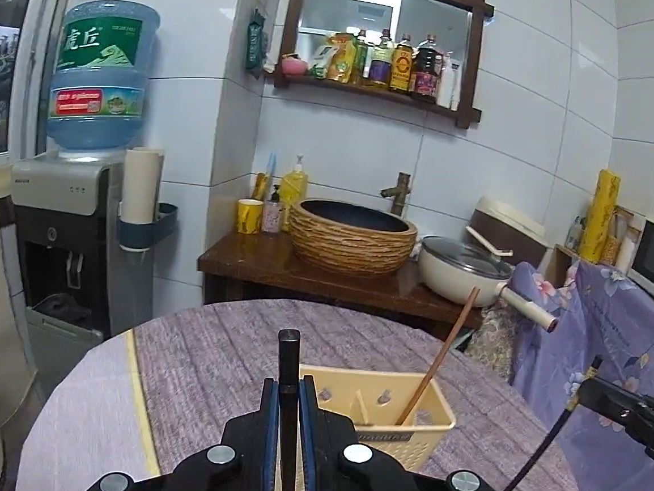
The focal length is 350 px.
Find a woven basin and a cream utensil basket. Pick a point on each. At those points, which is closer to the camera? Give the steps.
Woven basin: at (335, 235), depth ≈ 85.6 cm
Cream utensil basket: at (373, 399), depth ≈ 31.6 cm
Comparison: 31.6 < 85.6
Answer: cream utensil basket
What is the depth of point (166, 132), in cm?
82.6
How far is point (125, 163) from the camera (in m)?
0.662
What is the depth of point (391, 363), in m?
0.591
